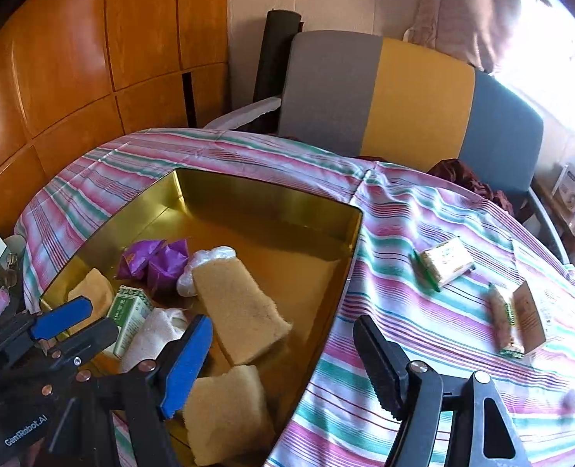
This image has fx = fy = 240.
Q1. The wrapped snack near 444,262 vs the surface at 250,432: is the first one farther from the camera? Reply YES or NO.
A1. YES.

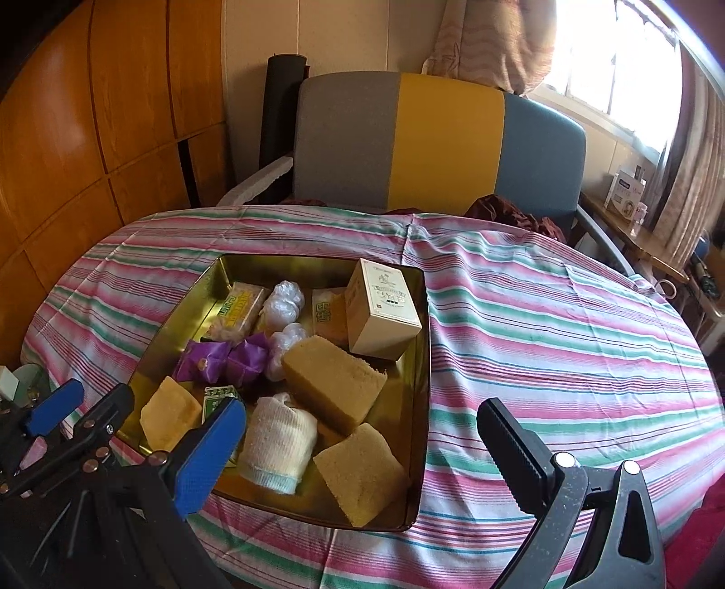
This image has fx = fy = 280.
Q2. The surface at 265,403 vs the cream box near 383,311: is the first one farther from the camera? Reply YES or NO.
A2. NO.

